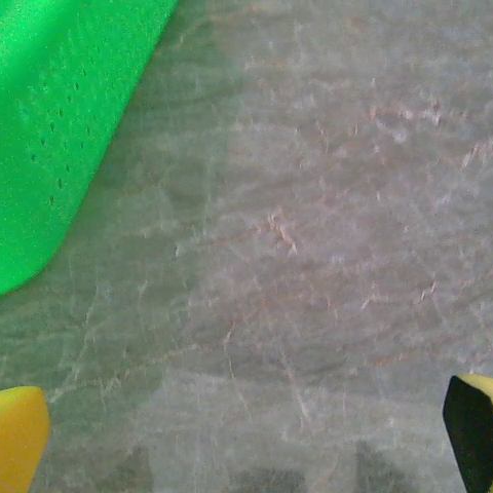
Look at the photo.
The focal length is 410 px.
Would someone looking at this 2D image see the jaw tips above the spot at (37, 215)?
no

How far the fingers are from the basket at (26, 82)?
0.092 metres

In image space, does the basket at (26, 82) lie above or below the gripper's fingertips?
above

